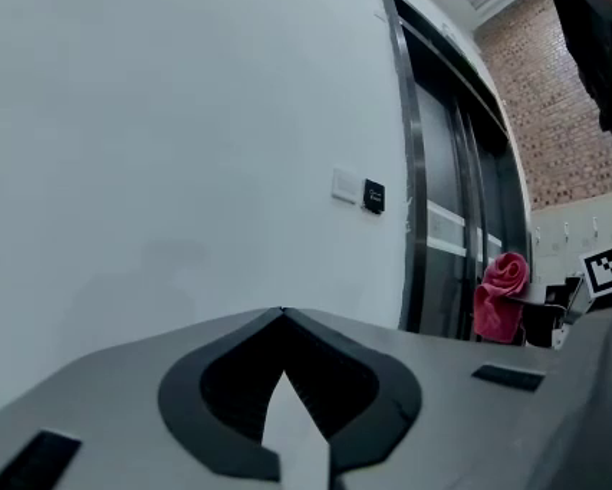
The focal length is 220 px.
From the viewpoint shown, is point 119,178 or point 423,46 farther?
point 423,46

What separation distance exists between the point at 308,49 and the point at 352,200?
572 mm

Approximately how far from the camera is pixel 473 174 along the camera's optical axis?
1.46 metres

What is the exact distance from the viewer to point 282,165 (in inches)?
19.23

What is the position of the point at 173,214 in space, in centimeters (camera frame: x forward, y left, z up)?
(35.9, 24.6, 4.7)

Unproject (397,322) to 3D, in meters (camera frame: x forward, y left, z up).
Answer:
(0.641, -0.270, -0.238)

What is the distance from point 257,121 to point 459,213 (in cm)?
137.4

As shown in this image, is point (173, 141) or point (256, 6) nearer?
point (173, 141)

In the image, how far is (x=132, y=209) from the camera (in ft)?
1.05

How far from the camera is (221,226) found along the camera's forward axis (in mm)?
407

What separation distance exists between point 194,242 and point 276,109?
397 mm

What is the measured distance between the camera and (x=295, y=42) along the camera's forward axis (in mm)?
546

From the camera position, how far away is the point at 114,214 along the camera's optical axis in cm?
30.3

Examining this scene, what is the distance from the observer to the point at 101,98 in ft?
0.89

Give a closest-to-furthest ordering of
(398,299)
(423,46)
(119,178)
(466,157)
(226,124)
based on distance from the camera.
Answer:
(119,178)
(226,124)
(398,299)
(423,46)
(466,157)

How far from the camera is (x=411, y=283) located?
0.67 meters

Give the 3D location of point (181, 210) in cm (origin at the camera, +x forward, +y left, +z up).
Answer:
(36.7, 23.3, 5.7)

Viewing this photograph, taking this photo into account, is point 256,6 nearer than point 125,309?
No

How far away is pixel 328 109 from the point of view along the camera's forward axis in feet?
1.93

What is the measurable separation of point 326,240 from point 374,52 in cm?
94.5

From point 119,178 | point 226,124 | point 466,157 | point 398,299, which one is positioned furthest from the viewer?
point 466,157

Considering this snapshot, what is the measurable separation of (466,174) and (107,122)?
1.90 metres

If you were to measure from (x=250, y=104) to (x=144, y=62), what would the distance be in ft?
0.96
